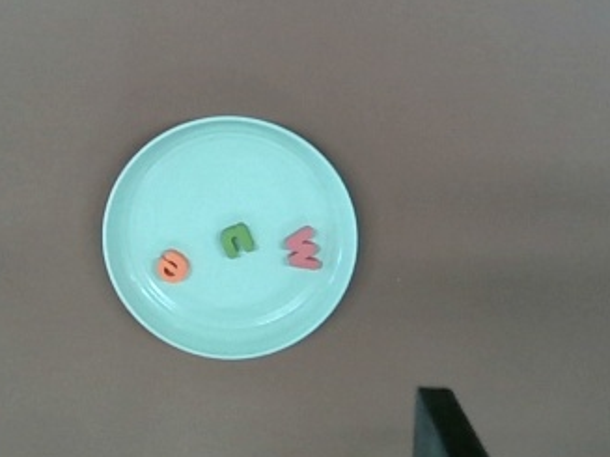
what depth is the blue plate at
Report lengths in meters. Just the number.
0.573
Grasp planning: width of the blue plate? Report lengths in meters. Just the number.
0.198
